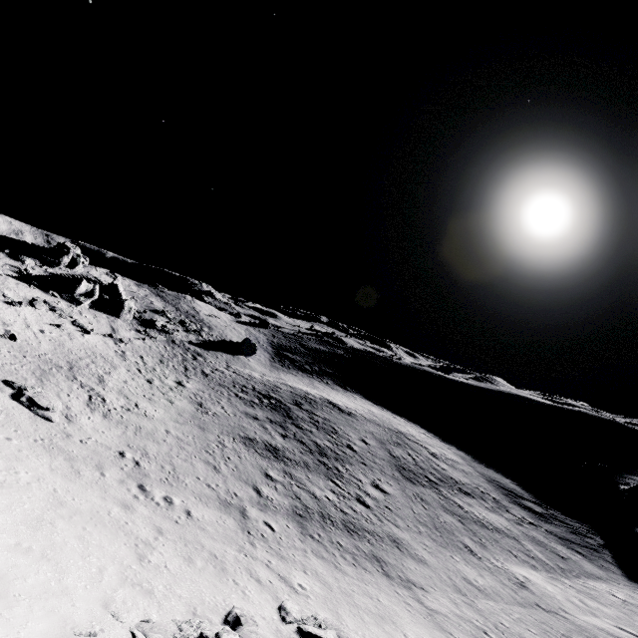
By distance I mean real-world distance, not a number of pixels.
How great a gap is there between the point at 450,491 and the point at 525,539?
5.53m

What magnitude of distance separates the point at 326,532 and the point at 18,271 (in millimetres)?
39165

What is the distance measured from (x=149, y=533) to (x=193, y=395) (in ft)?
60.9

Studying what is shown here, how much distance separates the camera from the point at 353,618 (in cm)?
1046

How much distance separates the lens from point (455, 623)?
12.2m

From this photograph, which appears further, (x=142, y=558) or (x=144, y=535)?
(x=144, y=535)

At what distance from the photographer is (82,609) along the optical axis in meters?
6.39

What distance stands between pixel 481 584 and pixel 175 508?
15.4 meters

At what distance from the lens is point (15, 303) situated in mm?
26172

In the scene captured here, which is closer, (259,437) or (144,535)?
(144,535)

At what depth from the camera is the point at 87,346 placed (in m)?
27.9

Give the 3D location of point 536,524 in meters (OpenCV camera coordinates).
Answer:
(17.53, 16.57, 25.67)

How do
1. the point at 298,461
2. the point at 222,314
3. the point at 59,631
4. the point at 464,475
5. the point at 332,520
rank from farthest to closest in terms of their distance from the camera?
the point at 222,314 > the point at 464,475 > the point at 298,461 > the point at 332,520 > the point at 59,631

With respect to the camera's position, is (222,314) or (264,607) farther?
(222,314)

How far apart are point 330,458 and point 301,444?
2.57 meters

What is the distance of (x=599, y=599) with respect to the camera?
17.9m

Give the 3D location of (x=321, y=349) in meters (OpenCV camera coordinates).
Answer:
(0.59, 7.24, 75.94)

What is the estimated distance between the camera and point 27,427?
1350 cm

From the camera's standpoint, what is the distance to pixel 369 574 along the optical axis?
45.4 ft

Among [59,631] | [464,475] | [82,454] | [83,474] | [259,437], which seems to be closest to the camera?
[59,631]

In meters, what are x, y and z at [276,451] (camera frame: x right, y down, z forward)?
(-3.10, 9.67, 23.34)

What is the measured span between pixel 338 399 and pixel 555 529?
2608 cm

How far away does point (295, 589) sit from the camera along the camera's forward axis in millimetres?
10852
